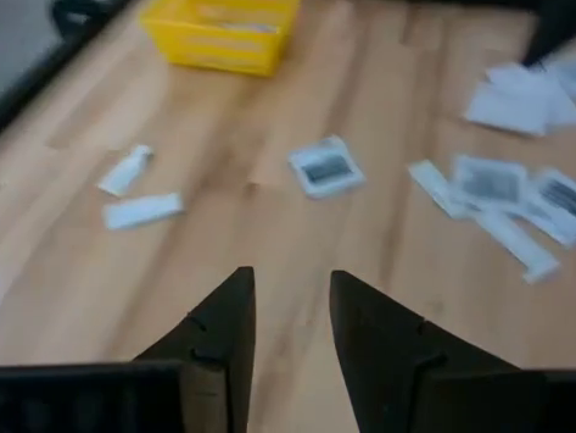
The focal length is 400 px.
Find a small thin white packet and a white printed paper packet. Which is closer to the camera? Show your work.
Small thin white packet: pixel (328, 172), depth: about 33.7 cm
White printed paper packet: pixel (564, 209), depth: about 29.6 cm
Comparison: 29.6 < 33.7
Closer to the camera: white printed paper packet
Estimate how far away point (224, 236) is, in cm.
31.2
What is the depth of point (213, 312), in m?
0.08
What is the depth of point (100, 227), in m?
0.33
